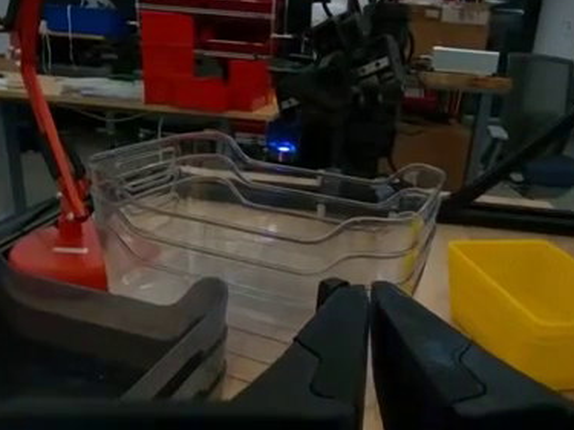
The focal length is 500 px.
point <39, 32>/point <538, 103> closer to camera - point <39, 32>
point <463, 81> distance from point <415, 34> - 0.4 m
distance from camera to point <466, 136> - 2.6 m
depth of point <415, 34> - 2.5 m
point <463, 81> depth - 2.3 m
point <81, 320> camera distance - 0.3 m
